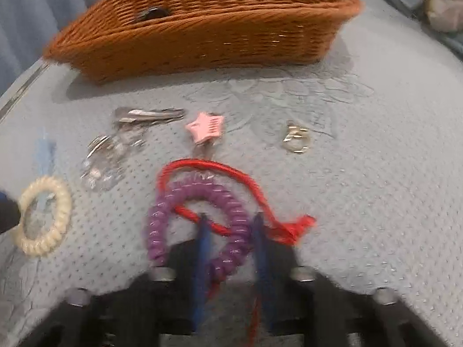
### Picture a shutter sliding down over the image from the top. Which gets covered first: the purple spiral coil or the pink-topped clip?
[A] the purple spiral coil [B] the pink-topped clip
[B]

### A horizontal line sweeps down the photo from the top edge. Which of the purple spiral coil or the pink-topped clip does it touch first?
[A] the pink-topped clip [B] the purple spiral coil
[A]

